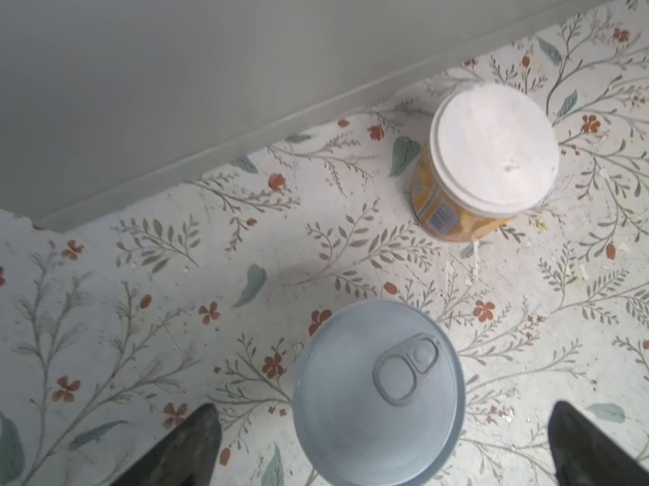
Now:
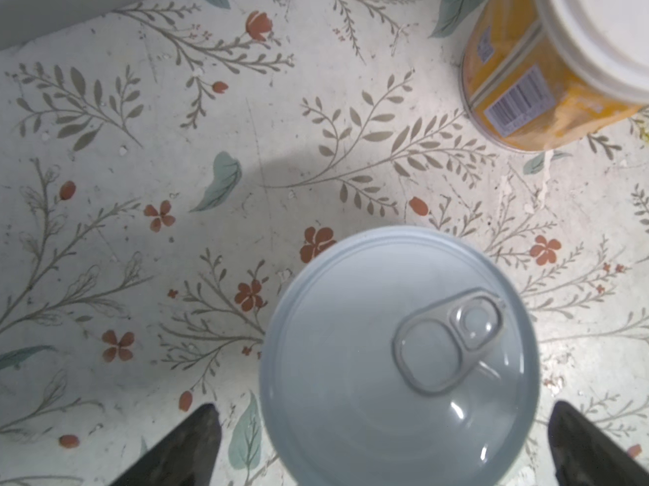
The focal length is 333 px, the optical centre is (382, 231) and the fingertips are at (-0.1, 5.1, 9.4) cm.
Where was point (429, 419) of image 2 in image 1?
[400, 421]
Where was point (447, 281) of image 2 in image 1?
[402, 330]
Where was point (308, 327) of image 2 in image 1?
[320, 367]
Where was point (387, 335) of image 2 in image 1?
[369, 369]
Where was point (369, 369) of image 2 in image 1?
[359, 392]
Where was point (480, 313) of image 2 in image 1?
[425, 348]
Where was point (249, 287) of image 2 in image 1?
[272, 359]
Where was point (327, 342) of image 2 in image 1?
[332, 377]
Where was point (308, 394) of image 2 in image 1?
[322, 412]
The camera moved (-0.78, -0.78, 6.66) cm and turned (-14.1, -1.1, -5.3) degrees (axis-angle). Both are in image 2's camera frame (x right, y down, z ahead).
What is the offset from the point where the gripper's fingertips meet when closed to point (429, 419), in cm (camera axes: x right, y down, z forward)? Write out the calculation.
Same point in image 1: (400, 421)
Lens distortion: small
Corrected for the turn = (400, 421) rotated by (14.1, 1.1, 5.3) degrees = (392, 325)
Disparity in y = 325 - 419 = -94 px
Pixels from centre = 325 - 231 = 94 px
Depth = (focal length * move down - pixels from centre * move ahead) / disparity = (333 * (-0.78) - 94 * 6.66) / (-94) = (-259.74 - 626.04) / (-94) = -885.78 / (-94) = 9.4 cm
Right of the camera: about 1.3 cm
Down from the camera: about 5.0 cm
Offset = (right, down, depth) - fingertips = (1.3, 5.0, 9.4) - (-0.1, 5.1, 9.4) = (1.4, -0.1, 0.0) cm
Is that point where the fingertips would close? yes
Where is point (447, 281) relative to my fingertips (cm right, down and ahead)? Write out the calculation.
Same point in image 1: (402, 330)
Lens distortion: small
Corrected for the turn = (402, 330) rotated by (14.1, 1.1, 5.3) degrees = (402, 247)
Disparity in x = 402 - 447 = -45 px
Pixels from centre = 402 - 382 = 20 px
Depth = (focal length * move right - pixels from centre * move ahead) / disparity = (333 * (-0.78) - 20 * 6.66) / (-45) = (-259.74 - 133.2) / (-45) = -392.94 / (-45) = 8.7 cm
Right of the camera = (x - centre x) * depth / focal length = (447 - 382) * 8.7 / 333 = 1.7 cm
Down from the camera = (y - centre y) * depth / focal length = (281 - 231) * 8.7 / 333 = 1.3 cm
Offset = (right, down, depth) - fingertips = (1.7, 1.3, 8.7) - (-0.1, 5.1, 9.4) = (1.8, -3.8, -0.7) cm
Is that point where the fingertips would close? no
